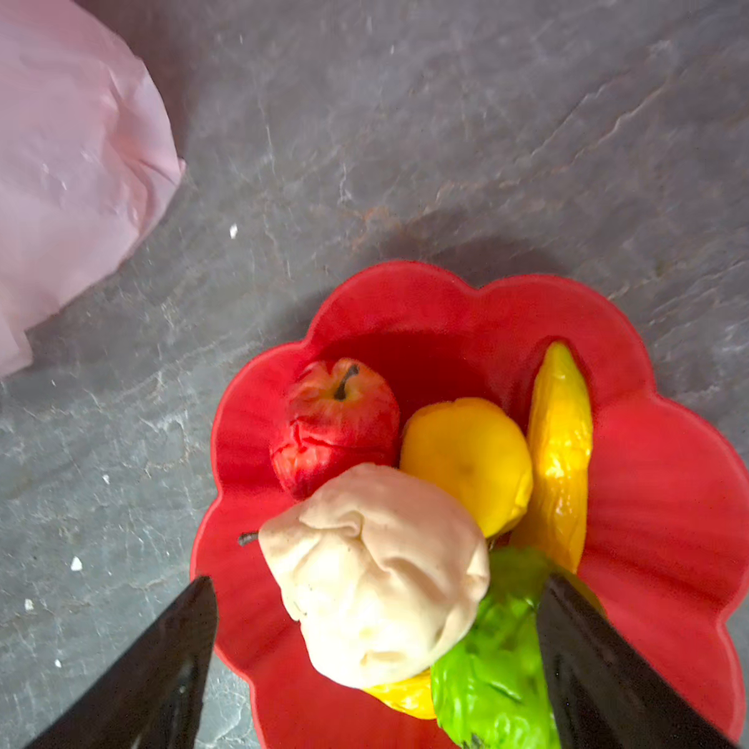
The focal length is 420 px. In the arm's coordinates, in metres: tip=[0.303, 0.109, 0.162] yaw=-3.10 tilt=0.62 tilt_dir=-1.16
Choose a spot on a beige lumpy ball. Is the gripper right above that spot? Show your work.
Beige lumpy ball: pixel (376, 570)
Spot straight below the gripper: (397, 551)
Gap right in the image ≈ -0.006 m
Gap up in the image ≈ -0.005 m
Image right, in the arm's axes = (cos(yaw), sin(yaw)) = (cos(-3.10), sin(-3.10)) = (-0.999, -0.042)
Image up, in the arm's axes = (-sin(yaw), cos(yaw)) = (0.042, -0.999)
Move = gap right × image right + gap up × image up = -0.006 × (-0.999, -0.042) + (-0.005) × (0.042, -0.999) = (0.006, 0.005) m
New position = tip + move = (0.303, 0.109) + (0.006, 0.005) = (0.309, 0.114) m
Length of the move = √(0.006² + 0.005²) = 0.008 m
Lined up (within 0.02 m)? 0.008 < 0.02, so yes
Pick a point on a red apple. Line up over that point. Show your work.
Red apple: pixel (334, 422)
Spot straight below the gripper: (397, 551)
Gap right in the image ≈ -0.034 m
Gap up in the image ≈ 0.036 m
Image right, in the arm's axes = (cos(yaw), sin(yaw)) = (cos(-3.10), sin(-3.10)) = (-0.999, -0.042)
Image up, in the arm's axes = (-sin(yaw), cos(yaw)) = (0.042, -0.999)
Move = gap right × image right + gap up × image up = -0.034 × (-0.999, -0.042) + 0.036 × (0.042, -0.999) = (0.035, -0.035) m
New position = tip + move = (0.303, 0.109) + (0.035, -0.035) = (0.338, 0.074) m
Length of the move = √(0.035² + (-0.035)²) = 0.049 m
Already lined up (within 0.02 m)? 0.049 ≥ 0.02, so no
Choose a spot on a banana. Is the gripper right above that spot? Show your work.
Banana: pixel (560, 454)
Spot straight below the gripper: (397, 551)
Gap right in the image ≈ 0.061 m
Gap up in the image ≈ 0.021 m
Image right, in the arm's axes = (cos(yaw), sin(yaw)) = (cos(-3.10), sin(-3.10)) = (-0.999, -0.042)
Image up, in the arm's axes = (-sin(yaw), cos(yaw)) = (0.042, -0.999)
Move = gap right × image right + gap up × image up = 0.061 × (-0.999, -0.042) + 0.021 × (0.042, -0.999) = (-0.060, -0.024) m
New position = tip + move = (0.303, 0.109) + (-0.060, -0.024) = (0.243, 0.085) m
Length of the move = √((-0.060)² + (-0.024)²) = 0.065 m
Lined up (within 0.02 m)? 0.065 ≥ 0.02, so no
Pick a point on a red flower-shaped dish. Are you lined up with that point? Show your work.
Red flower-shaped dish: pixel (674, 485)
Spot straight below the gripper: (397, 551)
Gap right in the image ≈ 0.109 m
Gap up in the image ≈ 0.008 m
Image right, in the arm's axes = (cos(yaw), sin(yaw)) = (cos(-3.10), sin(-3.10)) = (-0.999, -0.042)
Image up, in the arm's axes = (-sin(yaw), cos(yaw)) = (0.042, -0.999)
Move = gap right × image right + gap up × image up = 0.109 × (-0.999, -0.042) + 0.008 × (0.042, -0.999) = (-0.109, -0.013) m
New position = tip + move = (0.303, 0.109) + (-0.109, -0.013) = (0.194, 0.096) m
Length of the move = √((-0.109)² + (-0.013)²) = 0.110 m
Lined up (within 0.02 m)? 0.110 ≥ 0.02, so no
